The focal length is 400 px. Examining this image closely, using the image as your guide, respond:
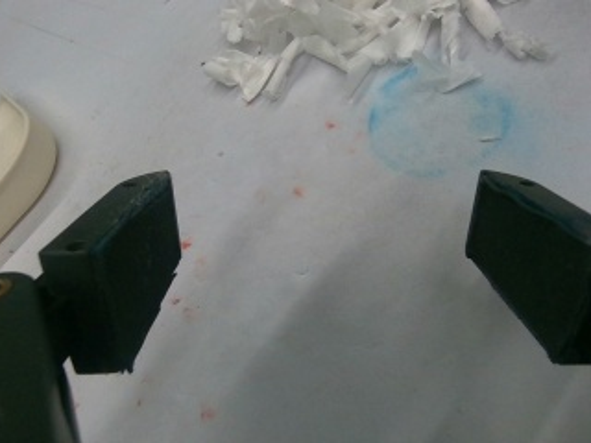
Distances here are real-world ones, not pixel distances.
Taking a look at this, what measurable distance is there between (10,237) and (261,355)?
0.14 m

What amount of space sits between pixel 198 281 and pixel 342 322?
0.05 metres

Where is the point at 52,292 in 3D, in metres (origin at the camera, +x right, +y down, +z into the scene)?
(-0.043, 0.013, 0.072)

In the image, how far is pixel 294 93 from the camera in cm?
16.3

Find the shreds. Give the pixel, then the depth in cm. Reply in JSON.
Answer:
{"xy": [346, 37], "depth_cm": 16.3}

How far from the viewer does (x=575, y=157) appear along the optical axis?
11.2cm

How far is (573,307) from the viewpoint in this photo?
0.07m

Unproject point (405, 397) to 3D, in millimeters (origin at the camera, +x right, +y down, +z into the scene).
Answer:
(28, 44, 100)

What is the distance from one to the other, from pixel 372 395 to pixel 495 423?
2.9cm

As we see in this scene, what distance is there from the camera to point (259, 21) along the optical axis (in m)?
0.19

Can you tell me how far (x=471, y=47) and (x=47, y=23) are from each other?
0.941ft

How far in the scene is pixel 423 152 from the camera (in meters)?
0.13

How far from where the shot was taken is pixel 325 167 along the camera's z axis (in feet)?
0.46

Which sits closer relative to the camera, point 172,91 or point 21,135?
point 172,91

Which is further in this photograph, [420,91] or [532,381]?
[420,91]

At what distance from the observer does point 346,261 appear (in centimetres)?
12.2

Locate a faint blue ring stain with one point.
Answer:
(442, 120)

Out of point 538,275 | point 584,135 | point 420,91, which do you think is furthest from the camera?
point 420,91

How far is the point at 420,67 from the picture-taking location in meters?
0.15
